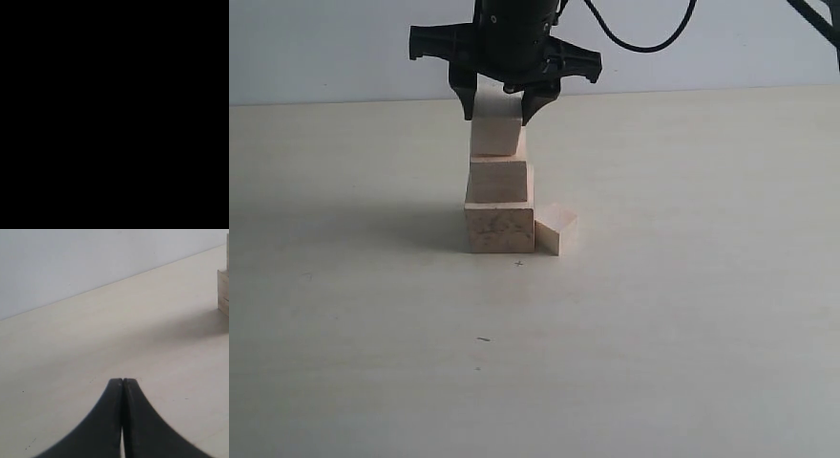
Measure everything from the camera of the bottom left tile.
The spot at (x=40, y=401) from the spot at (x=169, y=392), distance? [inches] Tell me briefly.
Straight-line distance, the spot at (x=40, y=401) to the spot at (x=169, y=392): 7.9in.
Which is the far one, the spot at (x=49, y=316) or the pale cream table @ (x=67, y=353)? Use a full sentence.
Between the spot at (x=49, y=316) and the pale cream table @ (x=67, y=353), the more distant from the lens is the spot at (x=49, y=316).
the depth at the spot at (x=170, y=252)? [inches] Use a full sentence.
Seen from the camera, the spot at (x=170, y=252) lies at a depth of 25.4in.
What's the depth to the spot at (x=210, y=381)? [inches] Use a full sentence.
The camera's distance to the spot at (x=210, y=381) comes out to 12.5in.
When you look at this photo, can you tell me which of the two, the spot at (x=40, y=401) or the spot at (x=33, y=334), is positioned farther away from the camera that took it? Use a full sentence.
Out of the spot at (x=40, y=401) and the spot at (x=33, y=334), the one further from the camera is the spot at (x=33, y=334).
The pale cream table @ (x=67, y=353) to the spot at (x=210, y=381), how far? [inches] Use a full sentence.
From the pale cream table @ (x=67, y=353) to the spot at (x=210, y=381) it is 10.4in.
